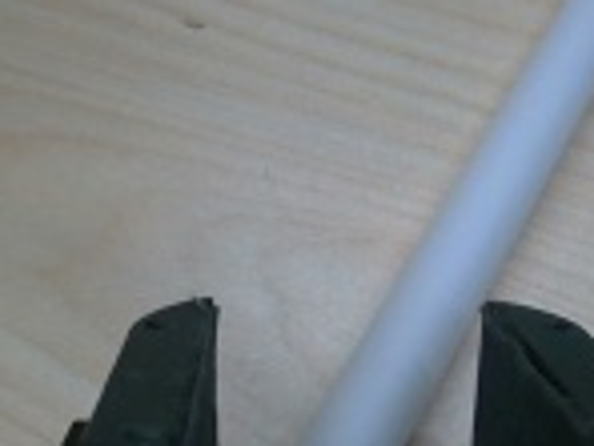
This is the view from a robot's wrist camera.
What is the distance between the camera and the white rod located at 467,235? (in cm) Answer: 12.4
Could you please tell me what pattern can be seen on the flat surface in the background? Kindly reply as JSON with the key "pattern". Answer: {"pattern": "wood grain"}
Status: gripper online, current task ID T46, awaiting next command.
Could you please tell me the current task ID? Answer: The task ID is T46.
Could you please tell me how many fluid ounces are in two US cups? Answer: Two US cups equal 16 US fluid ounces.
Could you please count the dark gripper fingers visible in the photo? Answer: There are two dark gripper fingers visible.
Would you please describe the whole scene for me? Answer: A long, smooth, pale bluish-white cylindrical object runs diagonally across the right side of a light wooden surface. Two dark gripper fingers reach in from the bottom of the view, one on the left and one on the right. The picture is somewhat blurry.
